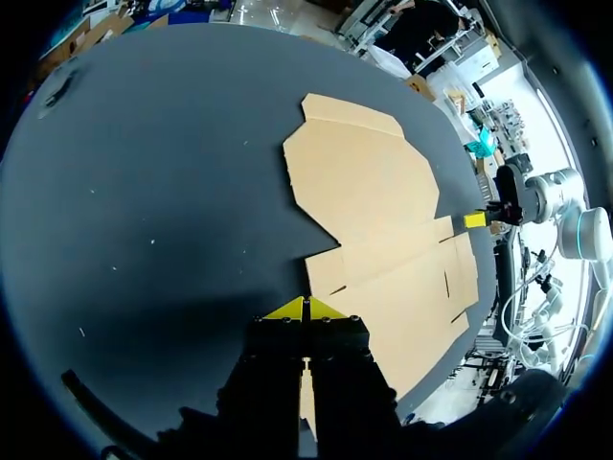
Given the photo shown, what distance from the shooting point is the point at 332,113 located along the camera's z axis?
0.718ft

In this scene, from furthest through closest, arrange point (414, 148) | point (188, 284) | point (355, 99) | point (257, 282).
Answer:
point (414, 148)
point (355, 99)
point (257, 282)
point (188, 284)

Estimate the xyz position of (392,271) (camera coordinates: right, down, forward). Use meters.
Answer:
(0.091, 0.050, 0.201)

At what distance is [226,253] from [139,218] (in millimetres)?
75

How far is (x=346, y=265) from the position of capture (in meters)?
0.176

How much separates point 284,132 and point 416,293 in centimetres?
23.6

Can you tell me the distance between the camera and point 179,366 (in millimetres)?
97

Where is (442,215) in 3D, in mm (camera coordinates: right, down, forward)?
(223, -17, 284)

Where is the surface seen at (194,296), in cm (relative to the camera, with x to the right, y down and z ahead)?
(-7.9, 5.0, 11.8)

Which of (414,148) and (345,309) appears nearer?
(345,309)

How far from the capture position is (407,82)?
1361mm

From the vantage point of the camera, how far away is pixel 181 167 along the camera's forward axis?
0.133 m

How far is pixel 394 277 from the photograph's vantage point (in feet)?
0.660

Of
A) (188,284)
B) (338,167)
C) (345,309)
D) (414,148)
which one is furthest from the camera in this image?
(414,148)

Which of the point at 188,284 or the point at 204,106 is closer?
the point at 188,284

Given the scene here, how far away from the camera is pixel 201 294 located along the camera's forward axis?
4.76 inches

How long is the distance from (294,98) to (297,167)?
0.327 feet

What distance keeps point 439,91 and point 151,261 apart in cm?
204.8

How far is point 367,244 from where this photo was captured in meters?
0.193

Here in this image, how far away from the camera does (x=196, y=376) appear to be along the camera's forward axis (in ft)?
0.329

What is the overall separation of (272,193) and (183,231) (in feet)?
0.254

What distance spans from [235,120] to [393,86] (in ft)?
1.267
